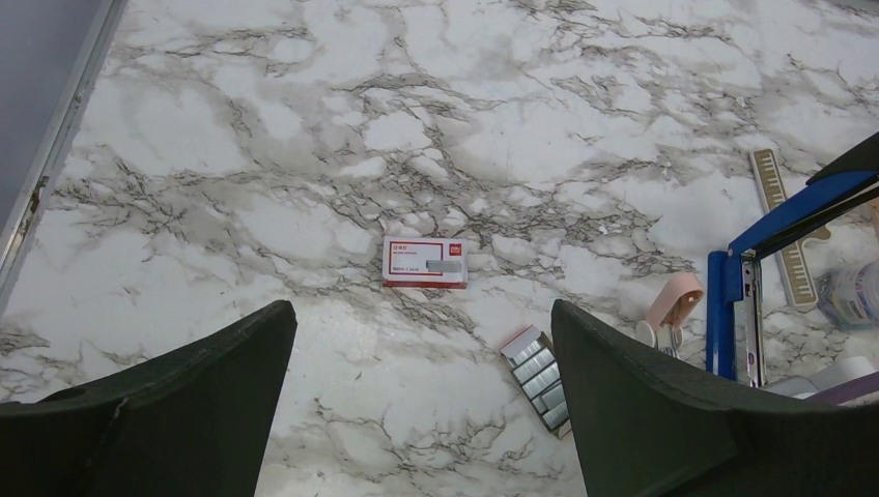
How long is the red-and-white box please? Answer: 66mm
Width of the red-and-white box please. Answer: 39mm
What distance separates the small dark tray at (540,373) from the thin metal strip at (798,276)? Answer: 249mm
